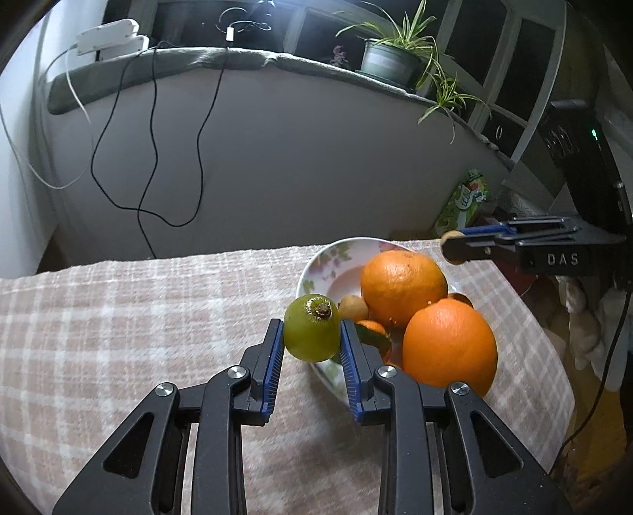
So how far away from us is pixel (205, 378) in this picture, in cm? Roughly is fine. Answer in JSON.
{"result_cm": 14}
Can you tell how far pixel (198, 79) is from the camera, in cm? Roughly is fine. Answer in JSON.
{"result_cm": 27}
From where this photo was taken, how far away is pixel (410, 403), in cm? Roughly is fine. Answer in JSON.
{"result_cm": 6}
